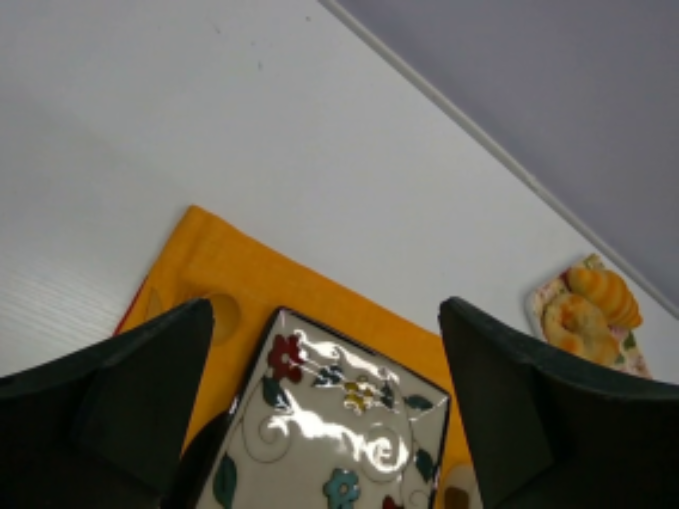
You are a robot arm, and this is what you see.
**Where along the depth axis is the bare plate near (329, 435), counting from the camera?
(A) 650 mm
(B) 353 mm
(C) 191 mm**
(B)

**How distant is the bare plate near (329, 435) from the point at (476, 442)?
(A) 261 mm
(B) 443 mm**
(A)

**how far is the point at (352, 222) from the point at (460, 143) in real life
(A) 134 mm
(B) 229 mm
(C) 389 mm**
(B)

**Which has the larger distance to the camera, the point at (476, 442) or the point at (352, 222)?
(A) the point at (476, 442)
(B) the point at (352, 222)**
(B)

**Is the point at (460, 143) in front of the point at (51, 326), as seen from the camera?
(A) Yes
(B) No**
(B)

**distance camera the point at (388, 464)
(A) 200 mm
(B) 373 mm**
(B)

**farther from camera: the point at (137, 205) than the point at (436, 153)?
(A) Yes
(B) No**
(B)

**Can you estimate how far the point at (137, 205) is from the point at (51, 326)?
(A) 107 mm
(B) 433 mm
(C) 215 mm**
(A)

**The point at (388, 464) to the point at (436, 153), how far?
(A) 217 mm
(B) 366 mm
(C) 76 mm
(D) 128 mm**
(B)

